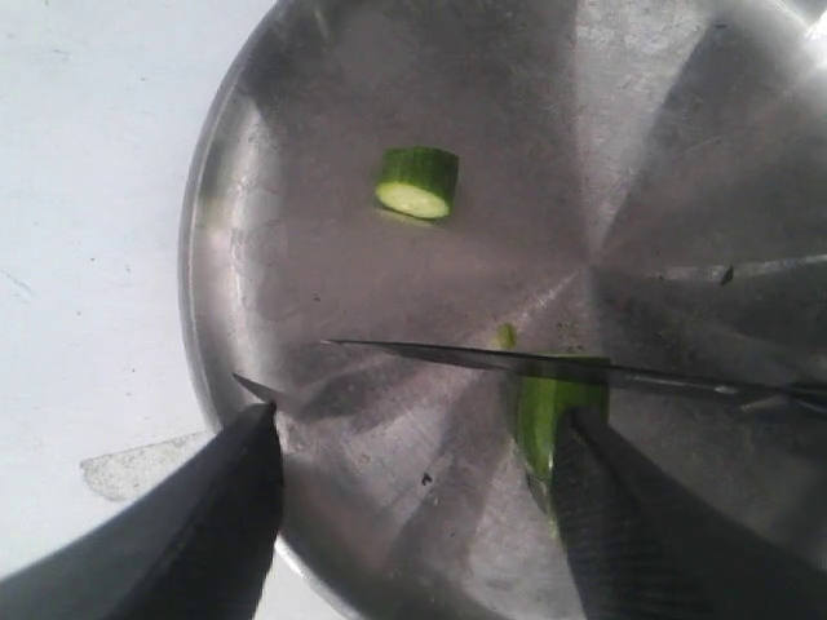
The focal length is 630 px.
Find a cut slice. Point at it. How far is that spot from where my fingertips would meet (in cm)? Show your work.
Where the fingertips would meet: pixel (420, 450), depth ≈ 12.0 cm
Cut slice: pixel (416, 181), depth ≈ 16.7 cm
Ahead = object depth − fingertip depth = 16.7 − 12.0 = 4.7 cm
Right of the fingertips ≈ 0.0 cm
Down from the fingertips ≈ -5.8 cm
Total distance = √(ahead² + right² + down²) = √(4.7² + 0.0² + (-5.8)²) = 7.5 cm
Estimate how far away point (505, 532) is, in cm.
19.0
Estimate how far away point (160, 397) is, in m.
0.205
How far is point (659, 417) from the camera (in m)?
0.193
